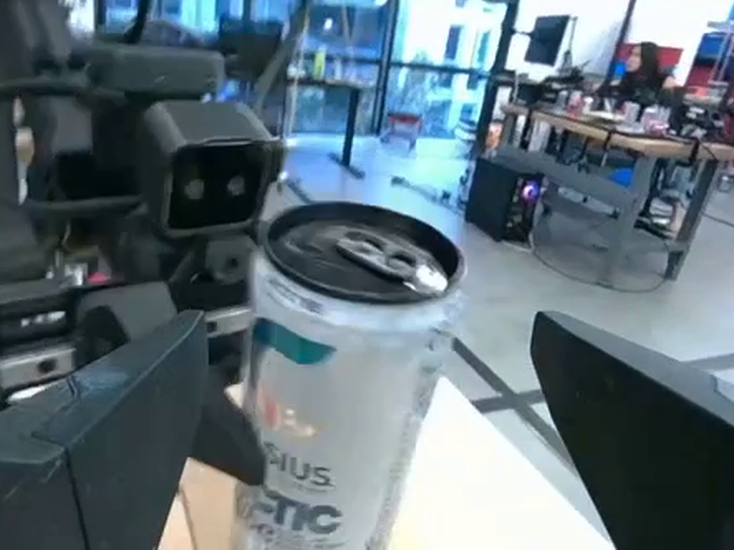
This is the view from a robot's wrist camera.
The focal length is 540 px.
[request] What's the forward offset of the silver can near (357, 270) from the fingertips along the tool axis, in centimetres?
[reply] 2.9 cm.
